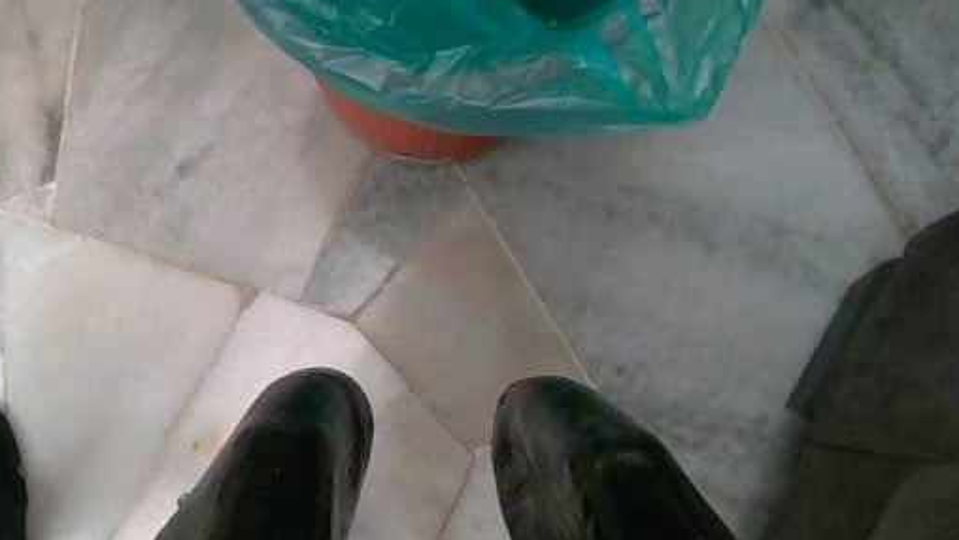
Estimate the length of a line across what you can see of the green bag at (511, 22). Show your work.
Actual size ~ 22.9 cm
Endpoints: (257, 22), (752, 22)
Size in pixels = 752 - 257 = 495 px
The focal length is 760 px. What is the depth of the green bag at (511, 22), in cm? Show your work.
Distance from the camera = focal length * actual size / size in pixels = 760 * 22.9 / 495 = 35.2 cm
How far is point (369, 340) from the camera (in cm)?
63.8
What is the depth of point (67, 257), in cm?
63.8
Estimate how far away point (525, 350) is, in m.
0.637
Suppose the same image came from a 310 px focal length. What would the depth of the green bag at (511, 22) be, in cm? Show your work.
Distance from the camera = focal length * actual size / size in pixels = 310 * 22.9 / 495 = 14.3 cm
